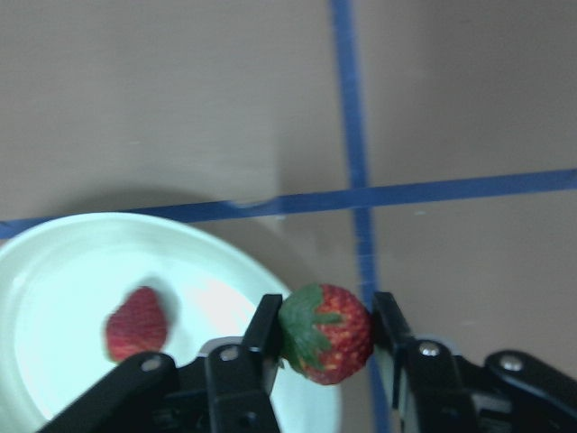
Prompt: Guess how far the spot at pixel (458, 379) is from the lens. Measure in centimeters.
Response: 9.7 cm

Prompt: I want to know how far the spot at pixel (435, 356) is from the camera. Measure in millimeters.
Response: 107 mm

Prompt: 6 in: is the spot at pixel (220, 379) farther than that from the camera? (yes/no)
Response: no

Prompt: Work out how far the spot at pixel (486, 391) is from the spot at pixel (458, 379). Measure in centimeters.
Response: 1.0 cm

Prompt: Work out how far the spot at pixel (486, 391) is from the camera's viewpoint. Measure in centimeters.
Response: 10.1 cm

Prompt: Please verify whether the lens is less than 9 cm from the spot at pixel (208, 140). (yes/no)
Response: no

